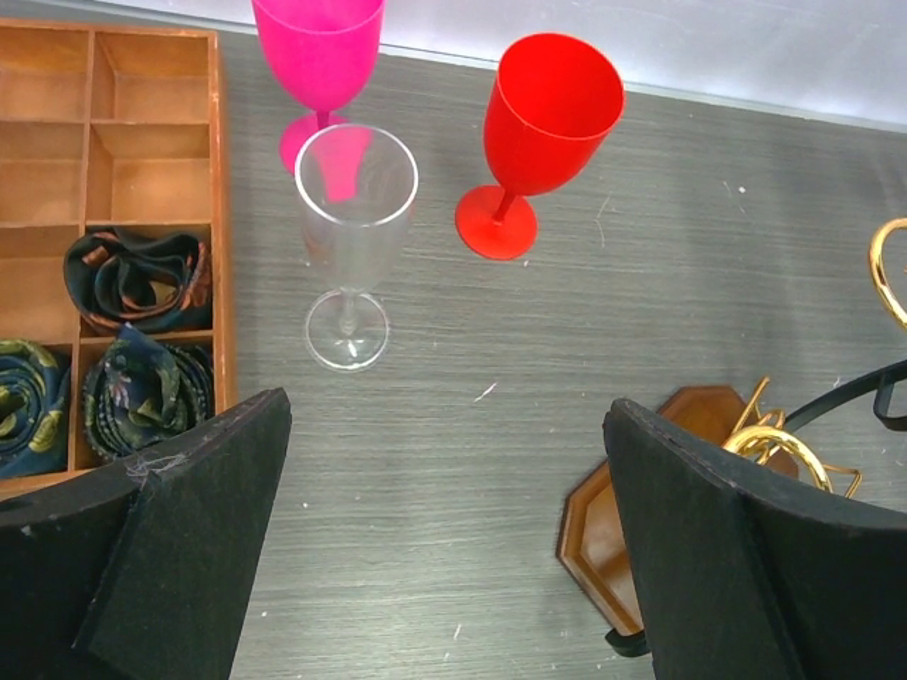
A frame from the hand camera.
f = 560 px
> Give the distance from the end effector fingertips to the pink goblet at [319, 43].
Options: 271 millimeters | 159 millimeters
271 millimeters
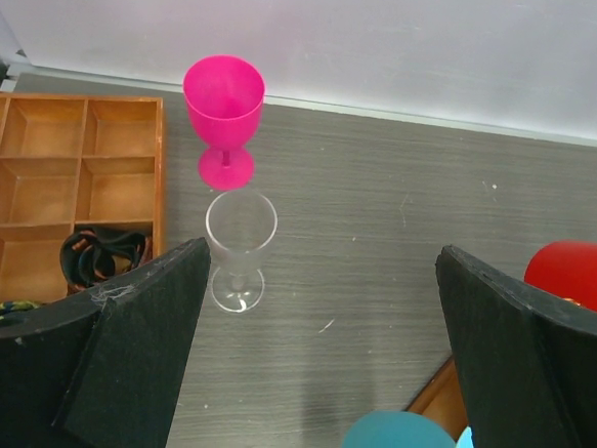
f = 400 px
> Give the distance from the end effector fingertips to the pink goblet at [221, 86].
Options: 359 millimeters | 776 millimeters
359 millimeters
